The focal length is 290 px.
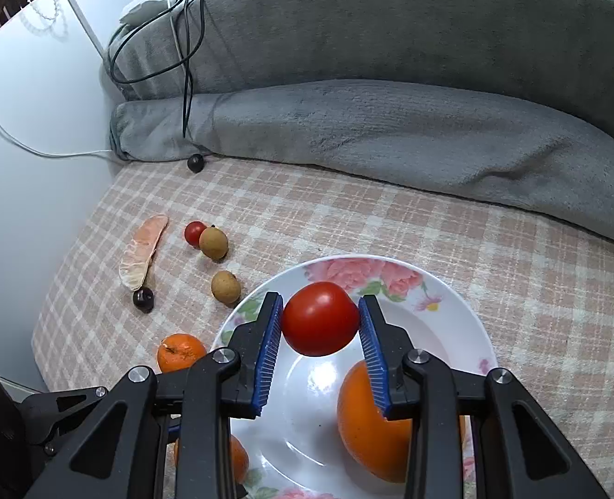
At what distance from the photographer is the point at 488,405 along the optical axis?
2.34 inches

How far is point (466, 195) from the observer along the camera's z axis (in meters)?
0.21

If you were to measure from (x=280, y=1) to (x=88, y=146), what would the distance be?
0.42 m

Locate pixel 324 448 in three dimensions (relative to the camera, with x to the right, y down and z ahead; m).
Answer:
(0.010, 0.127, 0.150)

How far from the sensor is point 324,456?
5.77 inches

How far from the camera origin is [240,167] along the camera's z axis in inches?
12.54

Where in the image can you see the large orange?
[370,428]

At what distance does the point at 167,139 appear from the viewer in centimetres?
35.9

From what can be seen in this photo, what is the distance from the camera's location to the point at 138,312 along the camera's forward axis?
10.03 inches

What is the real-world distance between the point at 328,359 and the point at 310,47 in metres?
0.26

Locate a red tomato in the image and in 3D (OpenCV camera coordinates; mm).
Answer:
[319, 317], at (5, 27, 111)

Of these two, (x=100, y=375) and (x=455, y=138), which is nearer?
(x=455, y=138)

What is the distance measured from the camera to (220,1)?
7.50 inches

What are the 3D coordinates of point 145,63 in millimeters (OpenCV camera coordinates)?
(-245, -269, 307)

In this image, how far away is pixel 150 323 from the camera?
243 millimetres

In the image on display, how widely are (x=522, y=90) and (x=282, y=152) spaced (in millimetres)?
238

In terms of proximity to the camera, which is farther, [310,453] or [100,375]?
[100,375]

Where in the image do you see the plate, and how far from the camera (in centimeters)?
[449,308], 15.2 centimeters

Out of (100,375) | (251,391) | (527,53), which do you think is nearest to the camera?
(251,391)

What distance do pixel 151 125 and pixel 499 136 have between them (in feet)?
1.50
